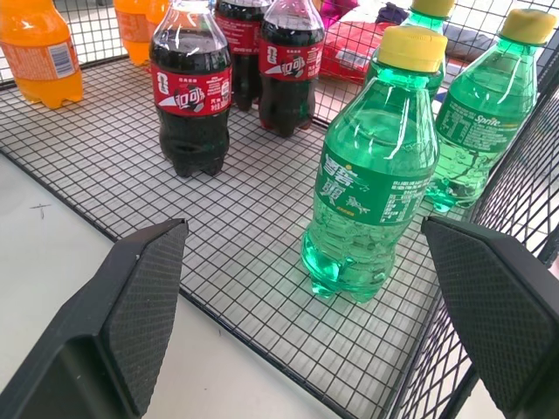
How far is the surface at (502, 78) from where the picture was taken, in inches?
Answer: 9.3
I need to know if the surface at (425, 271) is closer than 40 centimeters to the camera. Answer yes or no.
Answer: Yes.
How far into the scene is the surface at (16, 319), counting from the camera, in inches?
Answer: 8.1
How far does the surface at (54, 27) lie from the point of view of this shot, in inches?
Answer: 12.9
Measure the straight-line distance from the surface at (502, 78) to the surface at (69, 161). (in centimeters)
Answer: 36.4
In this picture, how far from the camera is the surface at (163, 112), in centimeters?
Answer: 26.7
